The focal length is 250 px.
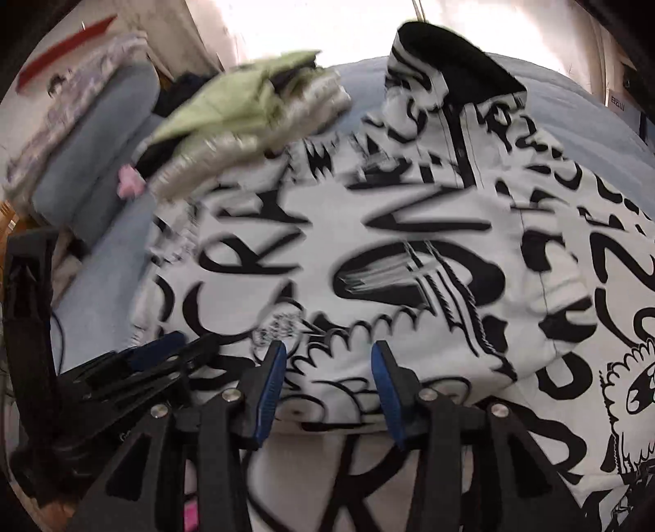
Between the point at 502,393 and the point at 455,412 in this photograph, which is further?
the point at 502,393

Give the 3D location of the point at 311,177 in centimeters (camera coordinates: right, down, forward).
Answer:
(-1.9, -11.7, 26.6)

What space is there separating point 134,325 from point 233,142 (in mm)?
225

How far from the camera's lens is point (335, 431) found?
0.115 meters

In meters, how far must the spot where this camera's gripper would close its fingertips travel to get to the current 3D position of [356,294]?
0.039

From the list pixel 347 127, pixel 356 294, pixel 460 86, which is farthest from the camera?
pixel 347 127

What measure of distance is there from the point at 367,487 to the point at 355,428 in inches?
1.34

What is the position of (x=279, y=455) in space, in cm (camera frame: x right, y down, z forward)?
(-2.7, 9.7, 11.2)

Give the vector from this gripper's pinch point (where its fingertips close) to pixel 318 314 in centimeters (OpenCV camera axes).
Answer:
(-0.7, -1.6, 2.3)

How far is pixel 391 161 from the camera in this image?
232 millimetres

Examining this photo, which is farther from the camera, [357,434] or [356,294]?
[356,294]

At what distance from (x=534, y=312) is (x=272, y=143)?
11.79 inches

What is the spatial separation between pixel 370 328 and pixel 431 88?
337 millimetres

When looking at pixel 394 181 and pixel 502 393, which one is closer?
pixel 502 393

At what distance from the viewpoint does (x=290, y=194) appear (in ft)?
0.709

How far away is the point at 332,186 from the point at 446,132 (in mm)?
142

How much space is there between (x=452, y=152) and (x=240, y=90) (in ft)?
0.804

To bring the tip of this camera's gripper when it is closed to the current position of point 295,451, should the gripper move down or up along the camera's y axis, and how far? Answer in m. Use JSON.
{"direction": "down", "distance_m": 0.056}

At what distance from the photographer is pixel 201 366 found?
0.150 meters

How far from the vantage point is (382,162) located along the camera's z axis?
0.234 meters

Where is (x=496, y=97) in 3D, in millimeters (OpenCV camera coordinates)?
(216, -236, 198)

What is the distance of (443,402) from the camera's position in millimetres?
70

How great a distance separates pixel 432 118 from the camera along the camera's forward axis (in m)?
0.204

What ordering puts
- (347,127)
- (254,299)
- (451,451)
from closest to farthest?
(451,451)
(254,299)
(347,127)

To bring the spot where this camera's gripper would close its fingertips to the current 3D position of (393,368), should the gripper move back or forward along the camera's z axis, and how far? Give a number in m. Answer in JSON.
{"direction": "back", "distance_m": 0.035}

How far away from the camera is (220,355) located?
16.4cm

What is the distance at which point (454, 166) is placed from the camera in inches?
8.15
